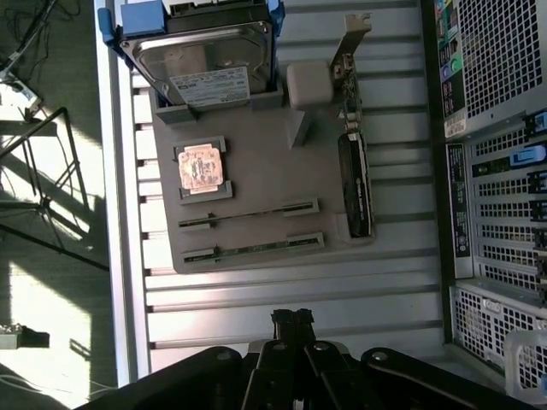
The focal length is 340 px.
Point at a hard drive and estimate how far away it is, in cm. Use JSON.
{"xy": [205, 50], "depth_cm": 23.2}
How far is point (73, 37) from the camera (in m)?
1.205
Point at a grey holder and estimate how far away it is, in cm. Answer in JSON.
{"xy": [266, 163], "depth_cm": 36.0}
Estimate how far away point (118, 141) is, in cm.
36.7
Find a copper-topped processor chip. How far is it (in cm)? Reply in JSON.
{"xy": [202, 166], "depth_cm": 34.6}
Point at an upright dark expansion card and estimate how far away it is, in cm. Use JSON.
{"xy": [355, 184], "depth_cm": 28.9}
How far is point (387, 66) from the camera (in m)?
0.370
